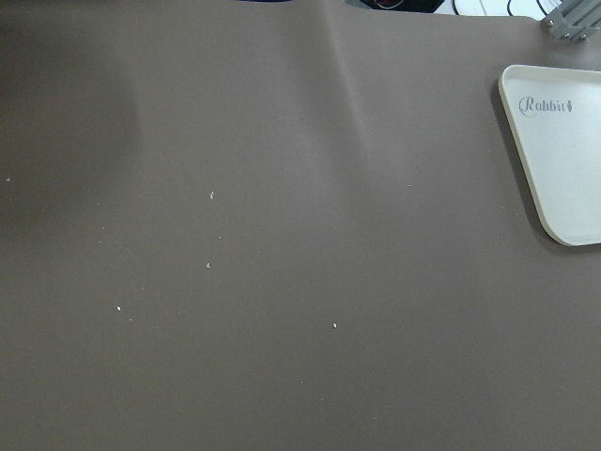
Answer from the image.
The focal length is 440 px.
Of the two, the point at (3, 372) and the point at (408, 256), the one nearest the camera is the point at (3, 372).
Looking through the camera, the point at (582, 348) is about 16.9 inches away.
Measured in 3D, the distance from the point at (408, 256) to the point at (582, 348) is 8.0 inches.
The point at (346, 143) and the point at (174, 145) are 6.2 inches apart.
The actual distance between the point at (3, 372) and the point at (559, 354) is close to 18.2 inches.
In the comparison between the point at (346, 143) and the point at (207, 320), the closer to the camera is the point at (207, 320).
From the viewpoint of this photo, the point at (559, 354) is 16.5 inches away.
In this image, the depth of the point at (174, 145) is roughly 14.4 inches.
